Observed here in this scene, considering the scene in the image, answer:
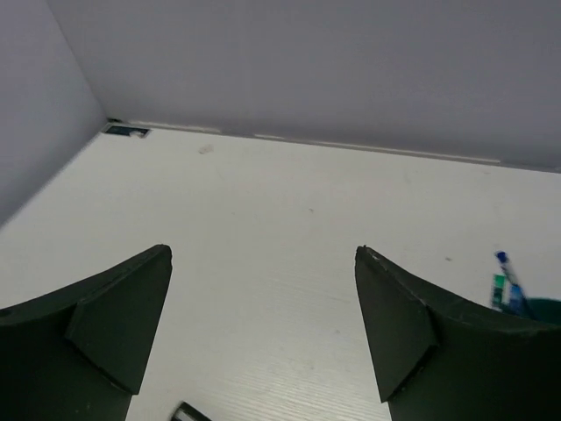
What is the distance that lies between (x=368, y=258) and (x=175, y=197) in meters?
0.52

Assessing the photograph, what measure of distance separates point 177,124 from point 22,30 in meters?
0.31

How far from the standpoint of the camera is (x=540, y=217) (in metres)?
0.50

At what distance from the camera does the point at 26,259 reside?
1.744 ft

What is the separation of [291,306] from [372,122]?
383 millimetres

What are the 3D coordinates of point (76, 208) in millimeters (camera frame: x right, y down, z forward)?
(-348, -10, 602)

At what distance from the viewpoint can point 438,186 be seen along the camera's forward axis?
562 millimetres

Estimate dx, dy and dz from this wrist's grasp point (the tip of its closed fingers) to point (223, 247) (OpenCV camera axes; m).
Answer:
(-0.070, 0.034, 0.365)

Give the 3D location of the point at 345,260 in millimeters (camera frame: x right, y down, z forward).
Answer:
(100, 64, 481)

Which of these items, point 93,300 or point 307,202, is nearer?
point 93,300

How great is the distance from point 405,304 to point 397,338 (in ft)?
0.04

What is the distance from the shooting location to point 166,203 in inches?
23.23

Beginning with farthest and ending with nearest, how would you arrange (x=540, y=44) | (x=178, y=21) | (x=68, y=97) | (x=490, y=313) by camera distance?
1. (x=68, y=97)
2. (x=178, y=21)
3. (x=540, y=44)
4. (x=490, y=313)

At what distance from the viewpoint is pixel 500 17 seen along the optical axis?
462 mm

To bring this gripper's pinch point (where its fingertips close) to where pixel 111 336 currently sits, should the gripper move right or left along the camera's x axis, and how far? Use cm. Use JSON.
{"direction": "left", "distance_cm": 4.1}

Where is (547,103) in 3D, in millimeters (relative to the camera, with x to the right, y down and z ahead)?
(421, -171, 524)

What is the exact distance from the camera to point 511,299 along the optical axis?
0.30m

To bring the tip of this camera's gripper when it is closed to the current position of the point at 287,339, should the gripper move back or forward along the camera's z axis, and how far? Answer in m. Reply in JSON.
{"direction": "forward", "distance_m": 0.261}

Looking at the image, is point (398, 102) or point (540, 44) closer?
point (540, 44)

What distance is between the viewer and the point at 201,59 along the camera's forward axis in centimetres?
63.8

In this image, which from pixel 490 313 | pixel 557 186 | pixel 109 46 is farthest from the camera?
pixel 109 46

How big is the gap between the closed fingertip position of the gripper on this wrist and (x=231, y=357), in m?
0.30

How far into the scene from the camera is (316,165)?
0.62m

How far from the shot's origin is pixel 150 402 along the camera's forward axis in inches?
14.78

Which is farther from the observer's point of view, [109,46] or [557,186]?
[109,46]

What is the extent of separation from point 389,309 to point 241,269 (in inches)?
15.49

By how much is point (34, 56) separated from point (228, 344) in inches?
25.20
